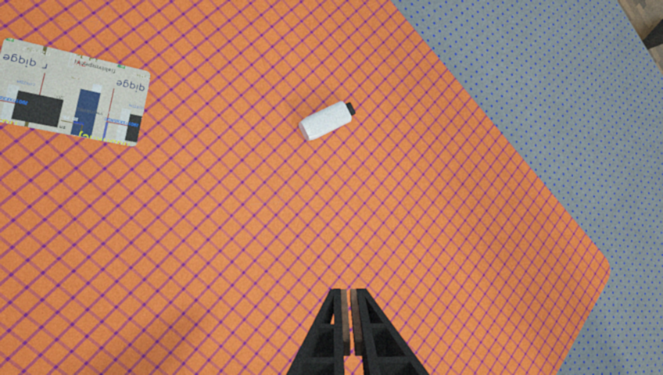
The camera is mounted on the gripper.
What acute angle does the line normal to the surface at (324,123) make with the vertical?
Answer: approx. 1 degree
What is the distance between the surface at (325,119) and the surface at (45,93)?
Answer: approx. 187 millimeters
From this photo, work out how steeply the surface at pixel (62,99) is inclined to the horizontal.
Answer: approx. 0 degrees
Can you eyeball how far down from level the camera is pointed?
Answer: approx. 68 degrees
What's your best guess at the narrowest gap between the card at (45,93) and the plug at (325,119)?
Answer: approx. 109 millimeters
